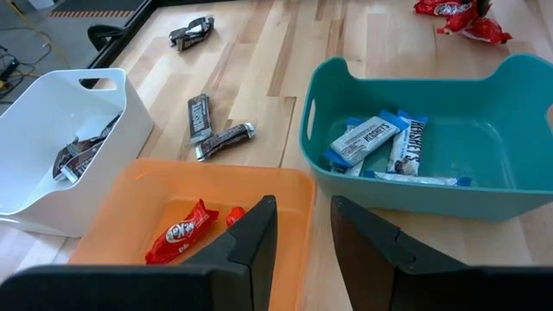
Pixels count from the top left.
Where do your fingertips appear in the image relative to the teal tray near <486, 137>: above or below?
below
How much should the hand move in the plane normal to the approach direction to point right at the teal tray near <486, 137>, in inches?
8.0 inches to the right / 0.9 inches down
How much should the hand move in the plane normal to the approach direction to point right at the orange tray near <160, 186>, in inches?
5.0 inches to the left / 2.6 inches down
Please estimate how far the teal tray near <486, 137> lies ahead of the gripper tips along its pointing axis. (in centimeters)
about 17.9 centimeters
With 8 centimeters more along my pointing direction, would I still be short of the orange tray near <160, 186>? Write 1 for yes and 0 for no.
1
